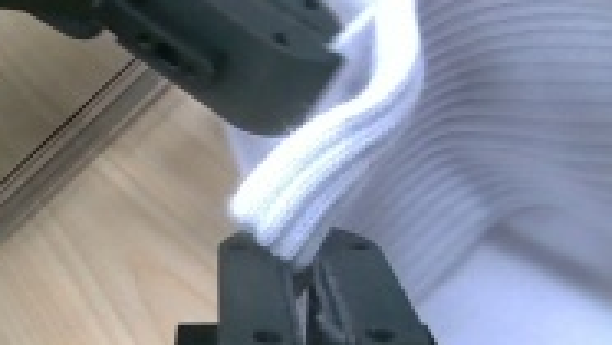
Query: Tell me the distance from the viewpoint to the spot at (607, 100). In cm, please. Tell me briefly.
Result: 13.2 cm or so.
Query: Tell me the distance from the viewpoint to the spot at (110, 146). In cm, please. Tell me briefly.
Result: Close to 21.5 cm.
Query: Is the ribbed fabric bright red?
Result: No, it's white.
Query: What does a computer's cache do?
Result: It keeps frequently used data close at hand so it can be accessed faster.
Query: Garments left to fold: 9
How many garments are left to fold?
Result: 9 garments
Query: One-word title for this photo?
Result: Grip
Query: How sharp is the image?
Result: Soft and somewhat blurry
Query: Is the distance from the camera to the spot at (544, 228) greater than the distance to the spot at (462, 24)?
Result: yes
Query: For this image, is the point @ (524, 64) less than 20 cm away from the camera?
Result: yes
